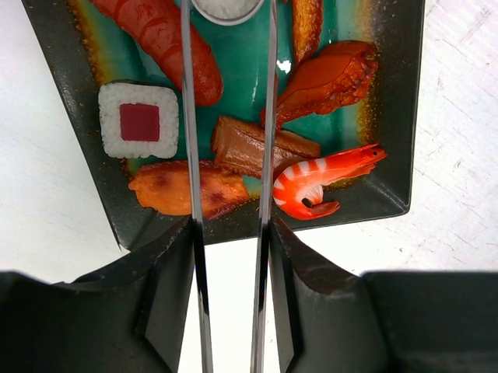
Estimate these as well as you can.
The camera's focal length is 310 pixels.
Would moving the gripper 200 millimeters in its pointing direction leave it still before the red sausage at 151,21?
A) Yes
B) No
B

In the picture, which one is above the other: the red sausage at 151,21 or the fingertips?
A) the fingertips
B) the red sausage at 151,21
B

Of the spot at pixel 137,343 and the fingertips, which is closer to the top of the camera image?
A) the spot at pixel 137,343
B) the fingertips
B

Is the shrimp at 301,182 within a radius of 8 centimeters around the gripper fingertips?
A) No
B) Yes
B

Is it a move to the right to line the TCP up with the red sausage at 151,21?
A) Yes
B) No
B

